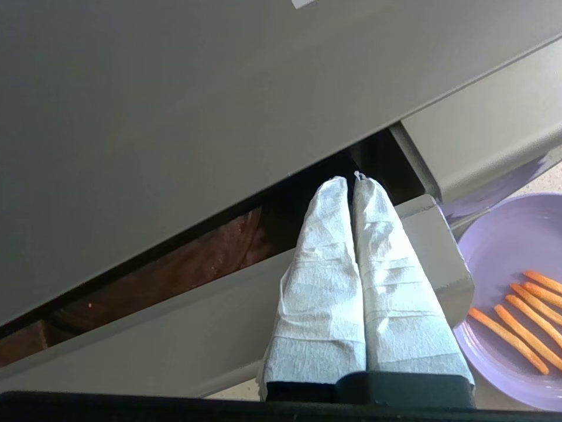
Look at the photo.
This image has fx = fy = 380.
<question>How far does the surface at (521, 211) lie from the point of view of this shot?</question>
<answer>34.7 centimetres</answer>
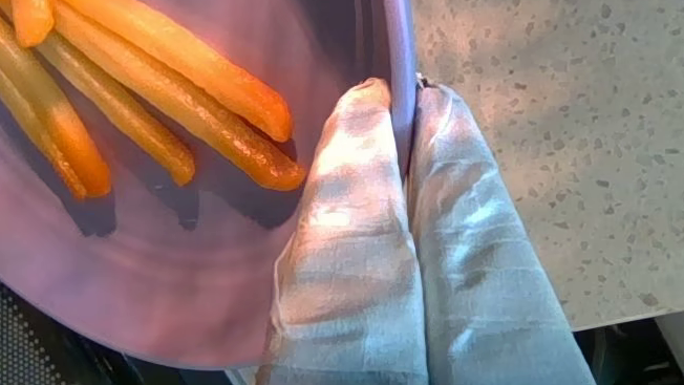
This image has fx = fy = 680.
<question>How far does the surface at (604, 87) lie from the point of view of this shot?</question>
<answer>22.5 centimetres</answer>
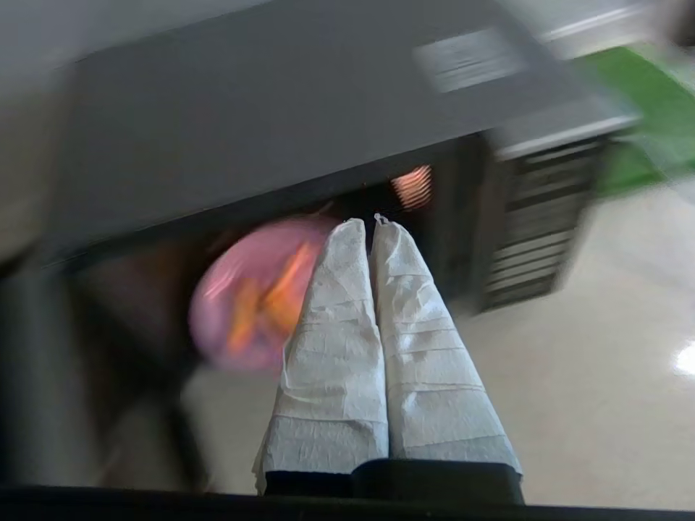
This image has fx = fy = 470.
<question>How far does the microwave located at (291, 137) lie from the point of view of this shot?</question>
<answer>38.1 centimetres</answer>
